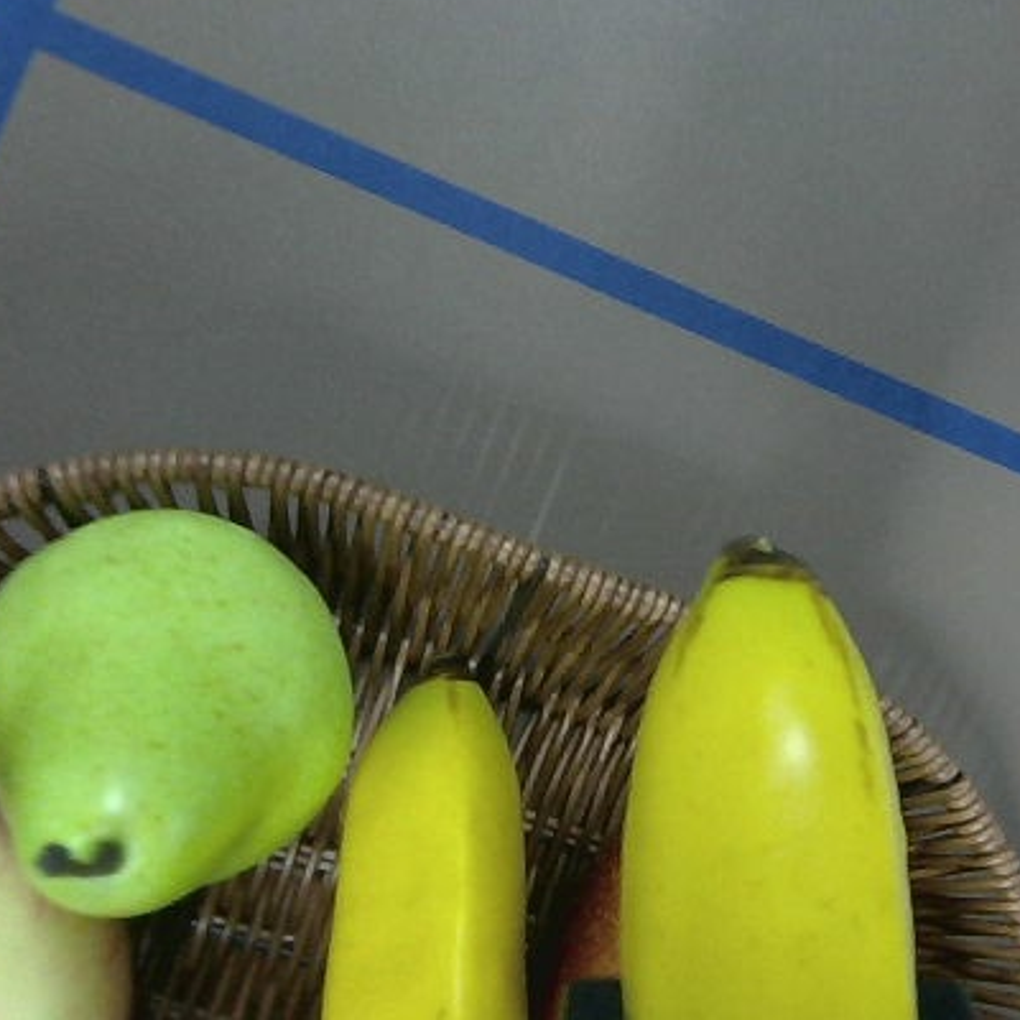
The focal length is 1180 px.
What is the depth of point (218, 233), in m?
0.281
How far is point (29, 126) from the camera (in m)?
0.275
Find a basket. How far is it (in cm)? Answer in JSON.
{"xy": [419, 580], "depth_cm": 26.2}
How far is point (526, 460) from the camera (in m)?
0.293
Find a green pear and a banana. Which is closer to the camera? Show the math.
Green pear: pixel (164, 699), depth ≈ 20.4 cm
Banana: pixel (766, 873), depth ≈ 14.0 cm
Comparison: 14.0 < 20.4
Closer to the camera: banana
